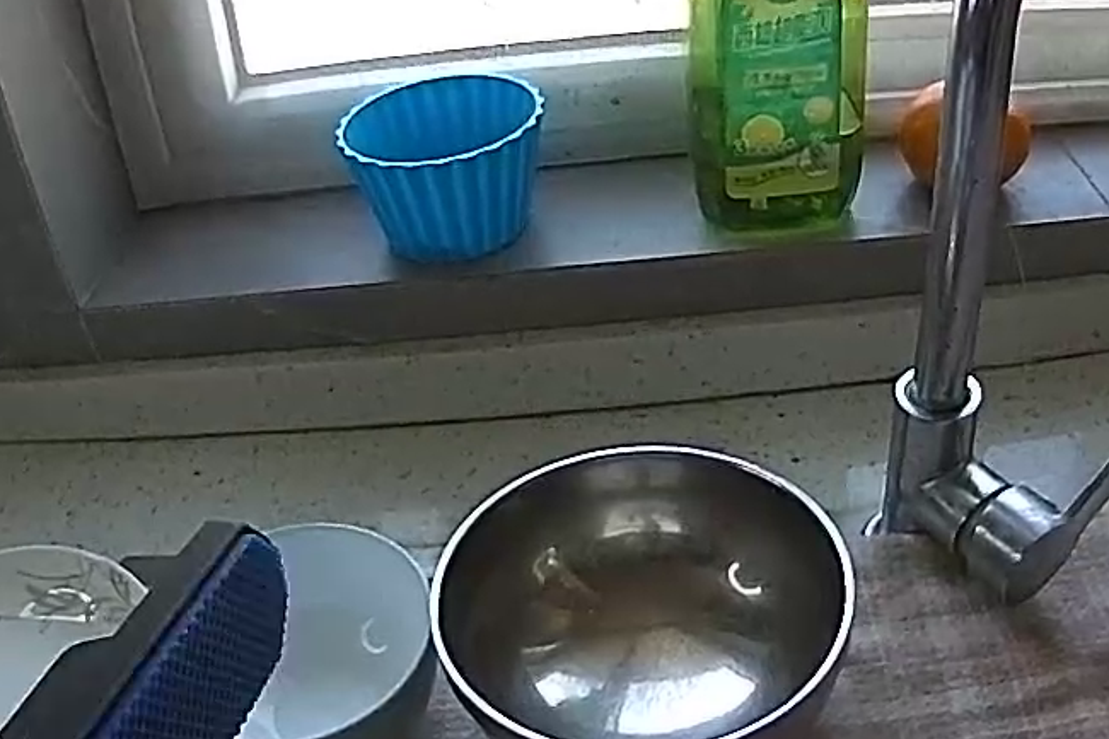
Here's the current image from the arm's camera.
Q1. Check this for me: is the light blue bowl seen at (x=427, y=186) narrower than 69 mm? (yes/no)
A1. No.

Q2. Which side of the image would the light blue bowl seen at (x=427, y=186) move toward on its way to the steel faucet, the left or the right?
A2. Right.

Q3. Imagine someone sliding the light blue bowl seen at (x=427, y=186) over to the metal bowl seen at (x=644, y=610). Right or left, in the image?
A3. Right.

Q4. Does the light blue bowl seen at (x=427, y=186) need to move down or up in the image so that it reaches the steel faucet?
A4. Down.

